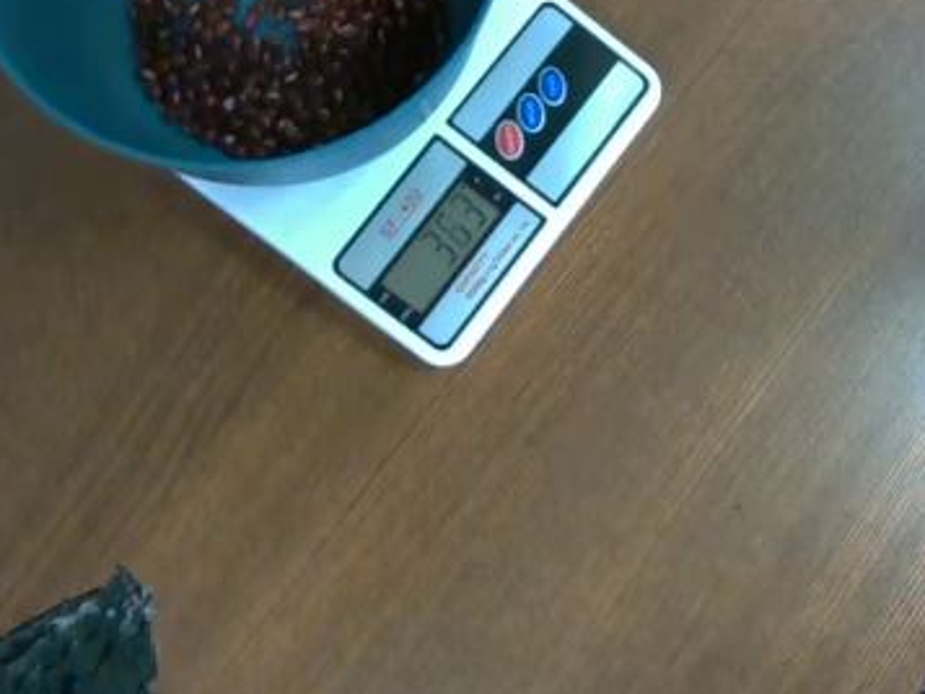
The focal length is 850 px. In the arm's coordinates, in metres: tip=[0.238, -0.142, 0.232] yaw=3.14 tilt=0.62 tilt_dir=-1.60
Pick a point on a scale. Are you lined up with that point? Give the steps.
Scale: at (426, 231)
Spot straight below the gripper: (539, 531)
Gap right in the picture ≈ -0.046 m
Gap up in the picture ≈ 0.115 m
Picture right, in the arm's axes = (cos(yaw), sin(yaw)) = (cos(3.14), sin(3.14)) = (-1.000, 0.002)
Picture up, in the arm's axes = (-sin(yaw), cos(yaw)) = (-0.002, -1.000)
Move = gap right × picture right + gap up × picture up = -0.046 × (-1.000, 0.002) + 0.115 × (-0.002, -1.000) = (0.046, -0.115) m
New position = tip + move = (0.238, -0.142) + (0.046, -0.115) = (0.284, -0.257) m
Distance to move = √(0.046² + (-0.115)²) = 0.124 m
Lined up (within 0.02 m)? 0.124 ≥ 0.02, so no
